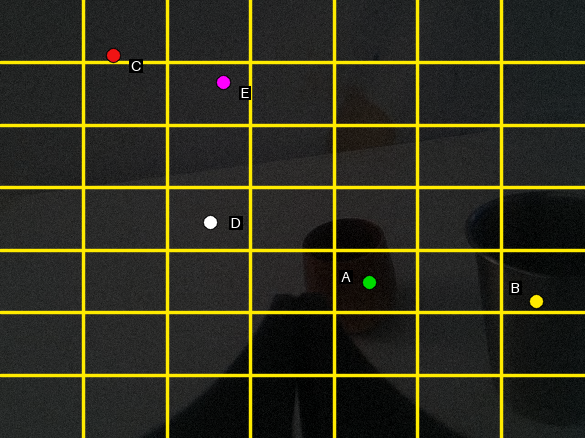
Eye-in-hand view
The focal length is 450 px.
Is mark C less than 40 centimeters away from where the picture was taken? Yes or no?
no

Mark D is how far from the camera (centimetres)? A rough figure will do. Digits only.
58

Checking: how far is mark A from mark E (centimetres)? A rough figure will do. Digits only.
47

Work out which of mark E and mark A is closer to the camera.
mark A

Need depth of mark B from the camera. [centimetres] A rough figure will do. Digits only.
22

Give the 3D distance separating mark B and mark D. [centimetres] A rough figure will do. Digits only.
42

